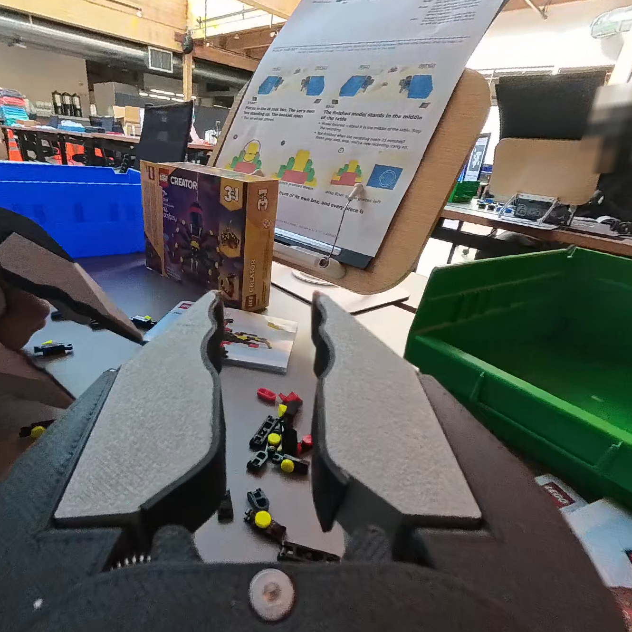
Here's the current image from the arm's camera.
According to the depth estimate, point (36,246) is 22.0 centimeters from the camera.
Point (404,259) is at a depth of 37.9 centimeters.
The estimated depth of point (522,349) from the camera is 44.4 centimeters.
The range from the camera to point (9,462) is 19.1 centimeters.
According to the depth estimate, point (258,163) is 49.4 centimeters from the camera.
